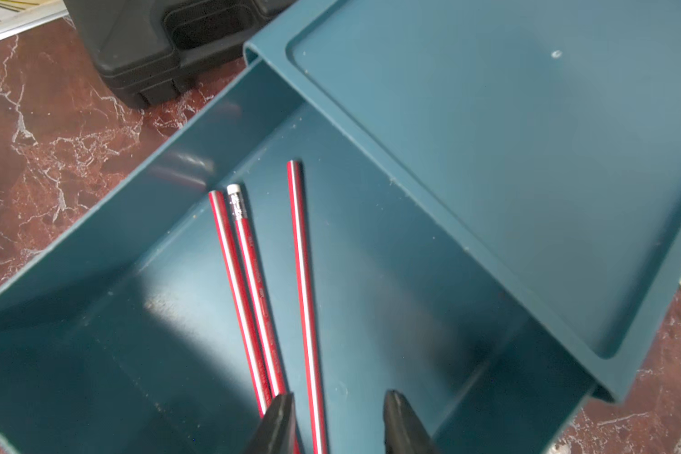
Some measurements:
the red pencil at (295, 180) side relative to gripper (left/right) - Left.
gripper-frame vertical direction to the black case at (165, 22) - Up.
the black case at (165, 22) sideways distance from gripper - 171 millimetres left.
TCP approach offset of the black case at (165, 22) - 288 millimetres.
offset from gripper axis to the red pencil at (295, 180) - 26 millimetres left, then 35 millimetres up.
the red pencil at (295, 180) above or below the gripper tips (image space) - Above.
